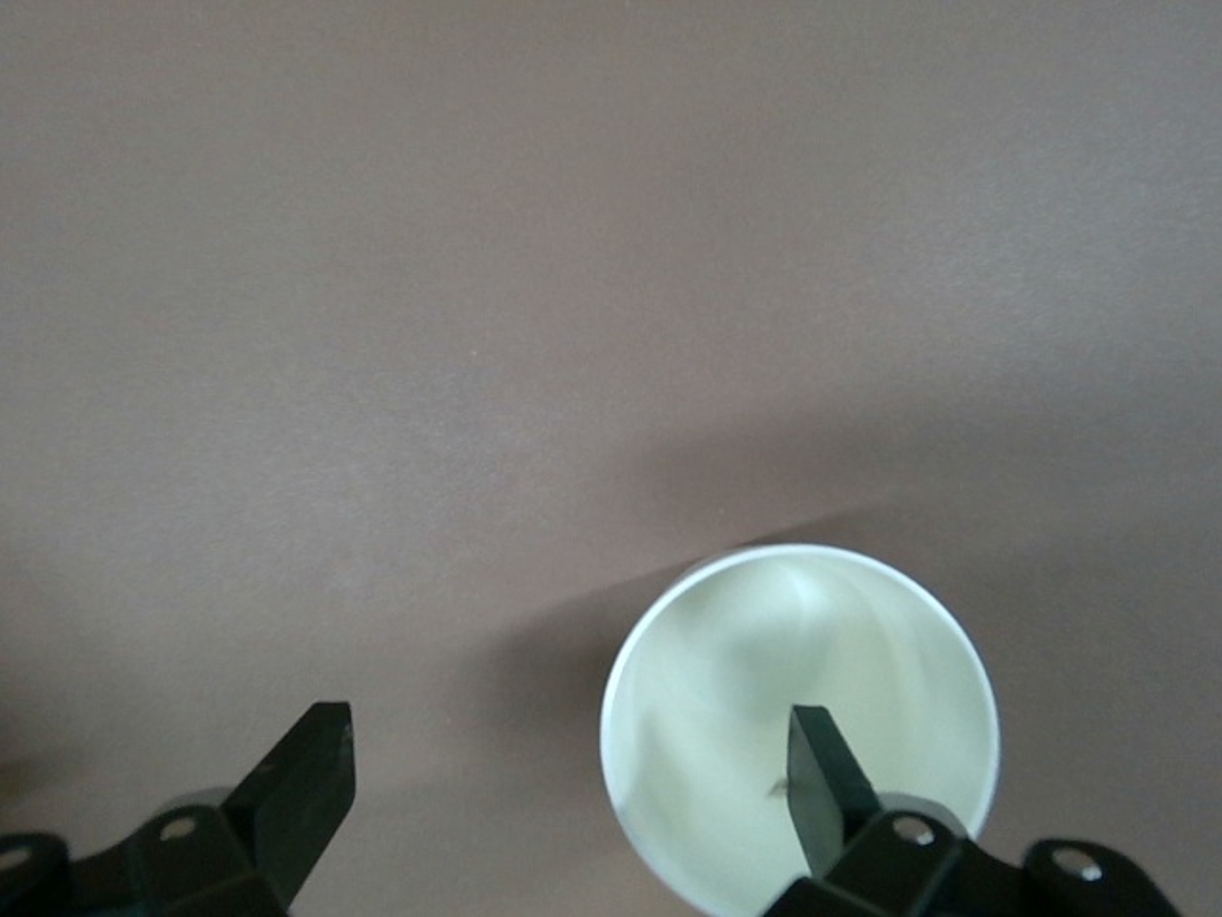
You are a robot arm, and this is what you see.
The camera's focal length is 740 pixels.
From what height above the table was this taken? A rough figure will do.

228 millimeters

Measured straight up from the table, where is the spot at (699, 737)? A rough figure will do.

15 millimeters

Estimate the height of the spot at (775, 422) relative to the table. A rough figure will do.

0 millimeters

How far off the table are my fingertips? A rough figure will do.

65 millimeters

